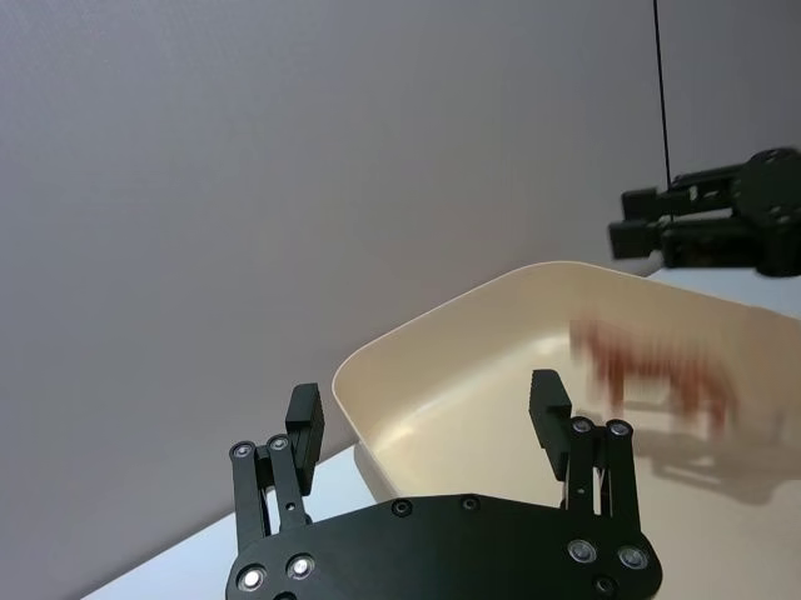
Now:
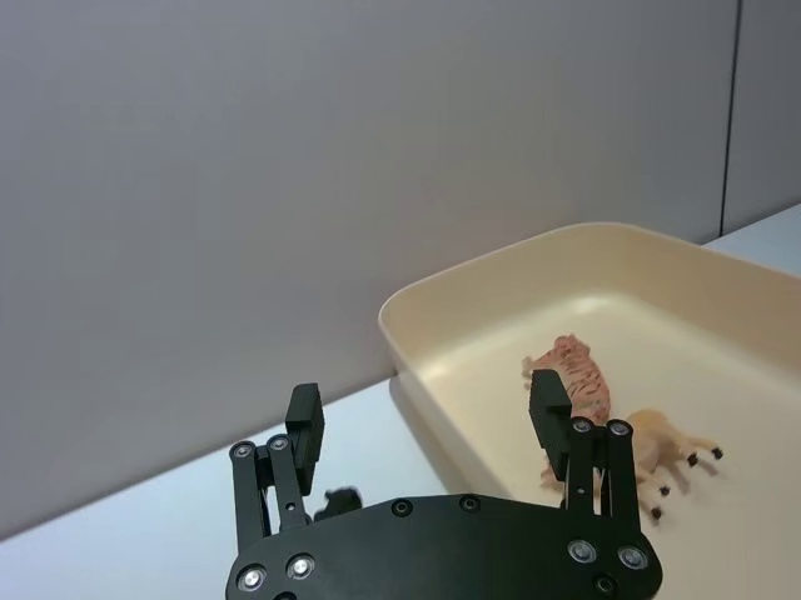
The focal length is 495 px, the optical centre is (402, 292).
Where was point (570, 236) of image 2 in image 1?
[521, 278]
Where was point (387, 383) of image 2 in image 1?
[351, 449]
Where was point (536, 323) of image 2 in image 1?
[497, 368]
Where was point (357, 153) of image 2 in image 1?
[293, 220]
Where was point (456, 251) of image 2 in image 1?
[407, 306]
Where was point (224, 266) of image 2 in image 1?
[164, 351]
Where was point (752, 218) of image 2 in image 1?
hidden
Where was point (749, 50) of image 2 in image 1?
[669, 83]
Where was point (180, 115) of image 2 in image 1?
[102, 203]
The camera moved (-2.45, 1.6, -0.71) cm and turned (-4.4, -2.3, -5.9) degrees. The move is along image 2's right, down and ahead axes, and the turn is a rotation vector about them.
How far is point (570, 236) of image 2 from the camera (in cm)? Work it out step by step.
Match in image 1: (521, 278)
Lens distortion: small
Corrected for the turn = (521, 278) rotated by (4.4, 2.3, 5.9) degrees = (546, 253)
Disparity in x = 546 - 570 = -24 px
Pixels from centre = 546 - 402 = 144 px
Depth = (focal length · move right - pixels from centre · move ahead) / disparity = (495 · (-2.45) - 144 · (-0.71)) / (-24) = (-1212.75 - (-102.24)) / (-24) = -1110.51 / (-24) = 46.3 cm
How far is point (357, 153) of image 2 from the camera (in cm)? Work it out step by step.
Match in image 1: (293, 220)
Lens distortion: small
Corrected for the turn = (293, 220) rotated by (4.4, 2.3, 5.9) degrees = (322, 171)
Disparity in x = 322 - 357 = -35 px
Pixels from centre = 322 - 402 = -80 px
Depth = (focal length · move right - pixels from centre · move ahead) / disparity = (495 · (-2.45) - (-80) · (-0.71)) / (-35) = (-1212.75 - 56.8) / (-35) = -1269.55 / (-35) = 36.3 cm
